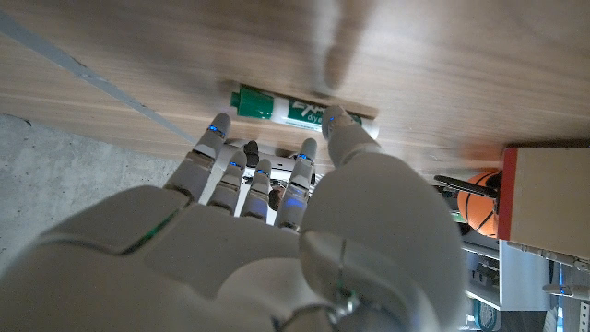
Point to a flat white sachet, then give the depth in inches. I can't tell, because I don't see any flat white sachet.
For the spot at <236, 68> and the spot at <99, 190>, which is farther from the camera? The spot at <99, 190> is further away.
Point to the green-capped marker, then give the depth in inches. <300, 110>, 5.8 inches
